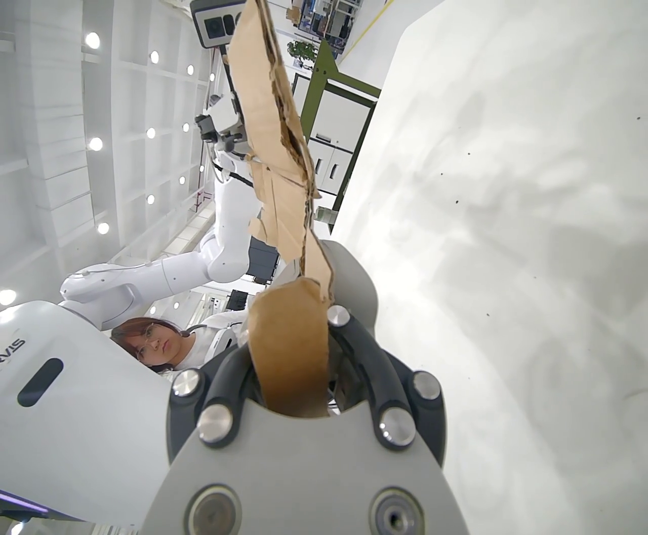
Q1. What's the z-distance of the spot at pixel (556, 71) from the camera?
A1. roughly 16.4 cm

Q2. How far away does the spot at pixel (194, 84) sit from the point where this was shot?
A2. roughly 530.3 cm

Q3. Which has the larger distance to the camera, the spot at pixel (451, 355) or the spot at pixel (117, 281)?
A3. the spot at pixel (117, 281)

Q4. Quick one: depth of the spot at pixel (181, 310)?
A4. roughly 507.5 cm

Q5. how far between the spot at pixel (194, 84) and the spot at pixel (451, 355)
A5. roughly 709.5 cm

